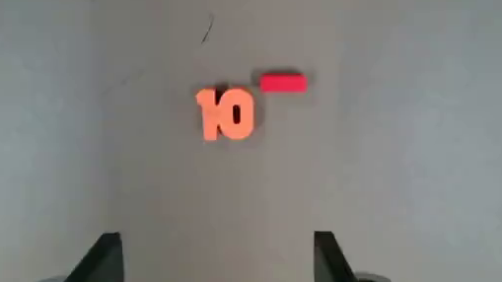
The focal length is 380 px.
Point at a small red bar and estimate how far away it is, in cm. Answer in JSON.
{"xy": [283, 83], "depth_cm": 26.3}
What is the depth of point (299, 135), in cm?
28.1
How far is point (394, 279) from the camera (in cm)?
30.1
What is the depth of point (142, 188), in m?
0.295
